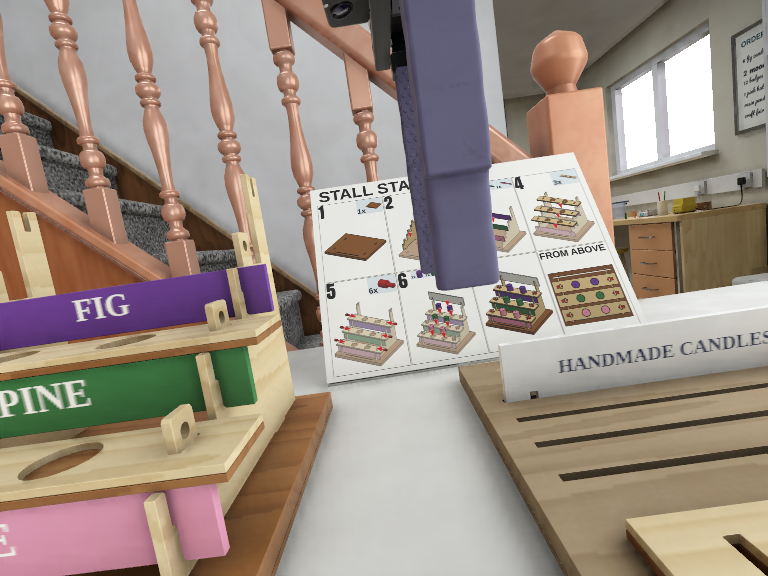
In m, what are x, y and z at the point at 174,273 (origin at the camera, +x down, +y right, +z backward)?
(-0.027, -0.395, -0.745)

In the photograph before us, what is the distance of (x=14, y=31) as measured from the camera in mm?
1597

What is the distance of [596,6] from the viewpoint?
2.836 meters

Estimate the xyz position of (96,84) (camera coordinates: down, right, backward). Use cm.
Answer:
(-83.7, -118.3, -162.5)

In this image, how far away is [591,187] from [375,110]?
1.173 m

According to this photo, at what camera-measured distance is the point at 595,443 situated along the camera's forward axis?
0.866ft

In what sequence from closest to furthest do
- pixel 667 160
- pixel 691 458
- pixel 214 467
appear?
pixel 214 467, pixel 691 458, pixel 667 160

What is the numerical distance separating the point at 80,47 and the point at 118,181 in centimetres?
55.3

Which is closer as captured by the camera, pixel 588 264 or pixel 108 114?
pixel 588 264

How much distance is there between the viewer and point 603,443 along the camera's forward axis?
263 millimetres

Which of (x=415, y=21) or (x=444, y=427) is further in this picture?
(x=444, y=427)

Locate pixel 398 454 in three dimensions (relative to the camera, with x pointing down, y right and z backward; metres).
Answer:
(0.135, 0.012, -0.320)

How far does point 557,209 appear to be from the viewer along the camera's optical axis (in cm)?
58.5

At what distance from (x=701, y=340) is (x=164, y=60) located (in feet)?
6.528

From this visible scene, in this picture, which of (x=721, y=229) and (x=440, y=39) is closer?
(x=440, y=39)

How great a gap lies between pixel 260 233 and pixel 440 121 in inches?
11.20

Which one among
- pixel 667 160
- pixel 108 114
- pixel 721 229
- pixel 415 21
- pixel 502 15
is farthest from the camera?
pixel 667 160

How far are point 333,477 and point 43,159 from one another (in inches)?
60.92

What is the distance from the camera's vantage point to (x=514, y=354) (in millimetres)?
339

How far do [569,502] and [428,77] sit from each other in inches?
8.71

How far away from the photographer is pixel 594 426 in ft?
0.934

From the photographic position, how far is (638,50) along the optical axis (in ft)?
10.763

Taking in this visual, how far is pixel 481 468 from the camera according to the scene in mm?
285
